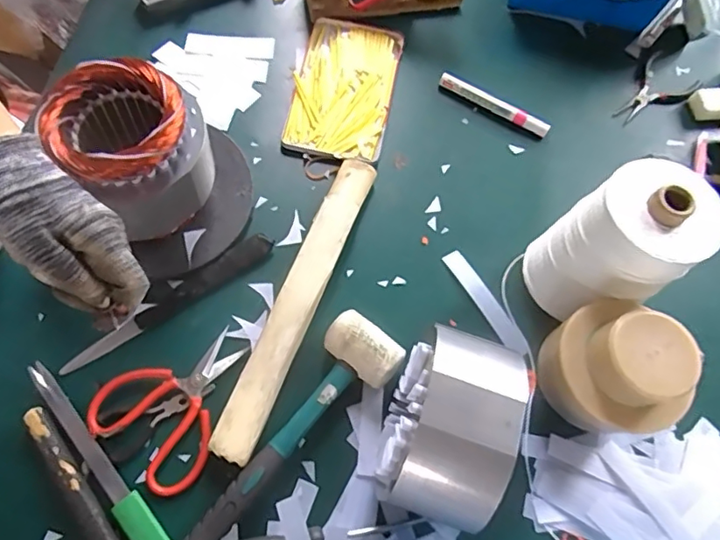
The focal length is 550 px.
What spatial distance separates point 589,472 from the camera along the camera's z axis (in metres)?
0.533

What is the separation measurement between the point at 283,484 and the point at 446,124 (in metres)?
0.438

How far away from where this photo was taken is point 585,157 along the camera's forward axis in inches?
26.41

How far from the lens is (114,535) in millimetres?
453

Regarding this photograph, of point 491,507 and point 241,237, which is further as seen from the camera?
point 241,237

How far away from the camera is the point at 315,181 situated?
614 millimetres

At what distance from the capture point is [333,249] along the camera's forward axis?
55.9cm

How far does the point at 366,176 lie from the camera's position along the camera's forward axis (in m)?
0.595

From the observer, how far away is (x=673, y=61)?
732mm

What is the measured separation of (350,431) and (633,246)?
29.3 centimetres

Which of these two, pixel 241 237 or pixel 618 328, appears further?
pixel 241 237

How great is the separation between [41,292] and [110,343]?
9.3cm

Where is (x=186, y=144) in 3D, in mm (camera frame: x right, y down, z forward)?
(-162, -116, 491)

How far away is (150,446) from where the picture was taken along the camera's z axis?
49.6cm

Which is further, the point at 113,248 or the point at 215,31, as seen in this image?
the point at 215,31

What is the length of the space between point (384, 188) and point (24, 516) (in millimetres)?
484

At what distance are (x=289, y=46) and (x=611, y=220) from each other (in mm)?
427

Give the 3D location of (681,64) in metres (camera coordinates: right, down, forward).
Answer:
(0.402, -0.261, 0.734)

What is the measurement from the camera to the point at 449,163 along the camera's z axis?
64.1 centimetres

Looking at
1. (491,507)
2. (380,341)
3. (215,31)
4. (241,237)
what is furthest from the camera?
(215,31)

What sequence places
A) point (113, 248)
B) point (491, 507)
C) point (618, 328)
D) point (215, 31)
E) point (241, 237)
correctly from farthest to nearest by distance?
point (215, 31) → point (241, 237) → point (618, 328) → point (491, 507) → point (113, 248)

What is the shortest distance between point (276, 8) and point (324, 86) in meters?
0.150

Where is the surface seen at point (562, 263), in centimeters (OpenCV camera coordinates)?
(18.6, -0.6, 53.1)
